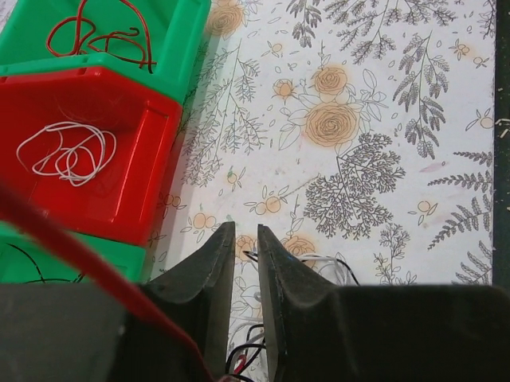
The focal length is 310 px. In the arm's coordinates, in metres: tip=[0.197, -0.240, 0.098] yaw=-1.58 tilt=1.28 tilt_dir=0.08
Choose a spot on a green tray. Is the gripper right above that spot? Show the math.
Green tray: pixel (176, 21)
Spot straight below the gripper: (280, 260)
Offset right in the image ≈ -0.076 m
Offset up in the image ≈ 0.204 m
Image right, in the arm's axes = (cos(yaw), sin(yaw)) = (cos(-1.58), sin(-1.58)) = (-0.009, -1.000)
Image up, in the arm's axes = (-sin(yaw), cos(yaw)) = (1.000, -0.009)
Move = offset right · image right + offset up · image up = -0.076 · (-0.009, -1.000) + 0.204 · (1.000, -0.009) = (0.205, 0.074) m
New position = tip + move = (0.197, -0.240) + (0.205, 0.074) = (0.402, -0.166) m
Length of the move = √(0.205² + 0.074²) = 0.218 m
Lined up (within 0.02 m)? 0.218 ≥ 0.02, so no
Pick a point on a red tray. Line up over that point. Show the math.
Red tray: pixel (52, 103)
Spot straight below the gripper: (280, 260)
Offset right in the image ≈ -0.188 m
Offset up in the image ≈ 0.136 m
Image right, in the arm's axes = (cos(yaw), sin(yaw)) = (cos(-1.58), sin(-1.58)) = (-0.009, -1.000)
Image up, in the arm's axes = (-sin(yaw), cos(yaw)) = (1.000, -0.009)
Move = offset right · image right + offset up · image up = -0.188 · (-0.009, -1.000) + 0.136 · (1.000, -0.009) = (0.138, 0.187) m
New position = tip + move = (0.197, -0.240) + (0.138, 0.187) = (0.335, -0.053) m
Length of the move = √(0.138² + 0.187²) = 0.232 m
Lined up to begin with (within 0.02 m)? 0.232 ≥ 0.02, so no
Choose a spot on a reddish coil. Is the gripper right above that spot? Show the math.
Reddish coil: pixel (117, 35)
Spot straight below the gripper: (280, 260)
Offset right in the image ≈ -0.169 m
Offset up in the image ≈ 0.251 m
Image right, in the arm's axes = (cos(yaw), sin(yaw)) = (cos(-1.58), sin(-1.58)) = (-0.009, -1.000)
Image up, in the arm's axes = (-sin(yaw), cos(yaw)) = (1.000, -0.009)
Move = offset right · image right + offset up · image up = -0.169 · (-0.009, -1.000) + 0.251 · (1.000, -0.009) = (0.253, 0.167) m
New position = tip + move = (0.197, -0.240) + (0.253, 0.167) = (0.450, -0.073) m
Length of the move = √(0.253² + 0.167²) = 0.303 m
Lined up (within 0.02 m)? 0.303 ≥ 0.02, so no
